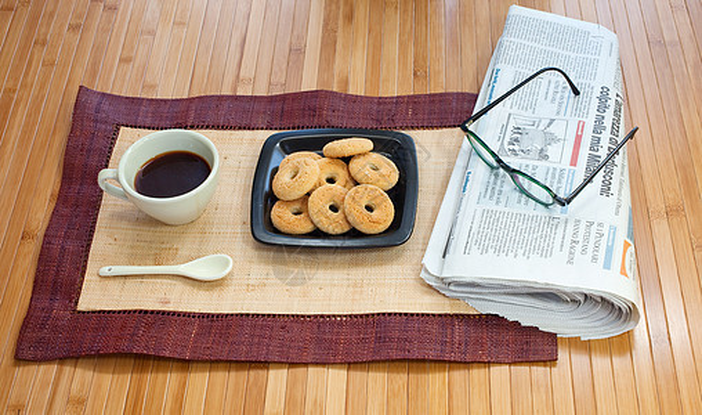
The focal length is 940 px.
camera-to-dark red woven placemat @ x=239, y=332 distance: 86.6 cm
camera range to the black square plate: 94.1 cm
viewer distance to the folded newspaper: 92.1 cm
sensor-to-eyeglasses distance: 90.6 cm
